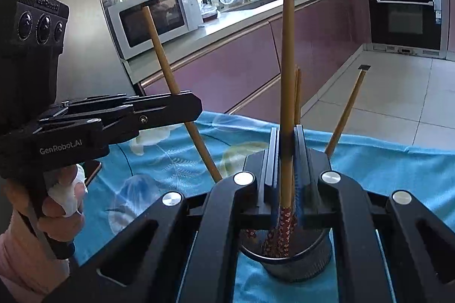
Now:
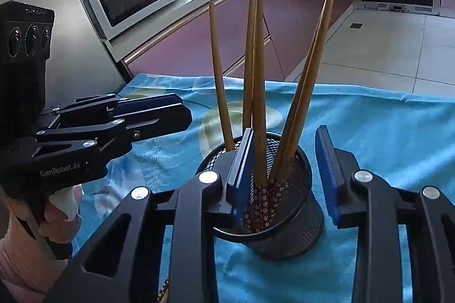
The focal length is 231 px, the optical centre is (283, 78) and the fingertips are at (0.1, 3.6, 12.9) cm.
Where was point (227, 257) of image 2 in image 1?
[246, 279]
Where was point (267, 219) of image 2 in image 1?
[286, 248]
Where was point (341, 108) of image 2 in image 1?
[351, 155]
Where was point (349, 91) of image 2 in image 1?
[358, 141]
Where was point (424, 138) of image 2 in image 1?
[421, 185]
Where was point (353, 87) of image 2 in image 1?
[362, 138]
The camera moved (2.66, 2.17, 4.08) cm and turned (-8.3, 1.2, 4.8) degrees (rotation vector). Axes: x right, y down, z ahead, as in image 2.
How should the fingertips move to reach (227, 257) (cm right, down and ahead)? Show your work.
In image 1: (246, 279)
Lens distortion: too large to triangulate
Depth ≈ 17.7 cm
Right of the camera ≈ -5.7 cm
Down from the camera ≈ 18.4 cm
Offset = (right, down, depth) − fingertips = (-5.7, 18.4, 17.7) − (0.1, 3.6, 12.9) = (-5.8, 14.8, 4.8) cm
Between the fingers? no
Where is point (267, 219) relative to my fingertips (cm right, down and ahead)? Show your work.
In image 1: (286, 248)
Lens distortion: too large to triangulate
Depth ≈ 12.6 cm
Right of the camera ≈ -1.0 cm
Down from the camera ≈ 8.9 cm
Offset = (right, down, depth) − fingertips = (-1.0, 8.9, 12.6) − (0.1, 3.6, 12.9) = (-1.1, 5.3, -0.3) cm
Between the fingers? no
